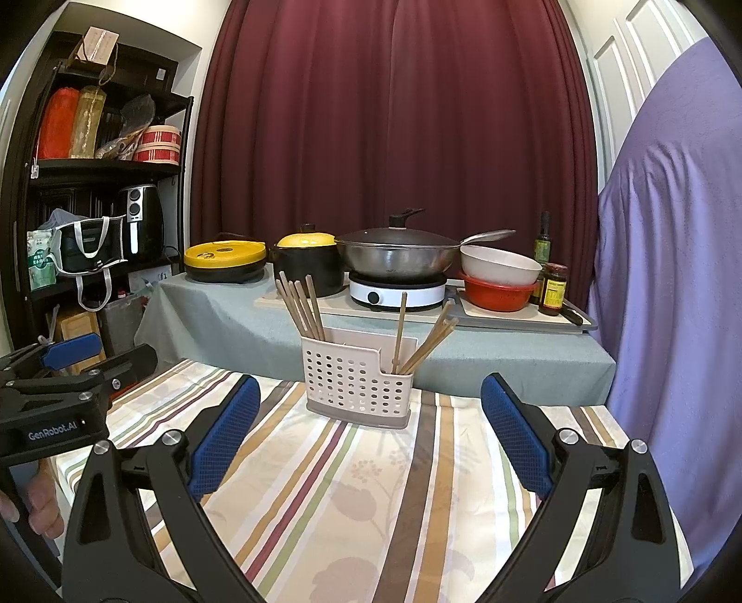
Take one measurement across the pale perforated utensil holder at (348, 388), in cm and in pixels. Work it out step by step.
Real size ≈ 15.9 cm
Edge pixels: (350, 421), (361, 331)
Apparent size = √((361 − 350)² + (421 − 331)²) = 91 px
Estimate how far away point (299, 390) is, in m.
0.55
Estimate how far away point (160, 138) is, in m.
0.80
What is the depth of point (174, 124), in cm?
92.4
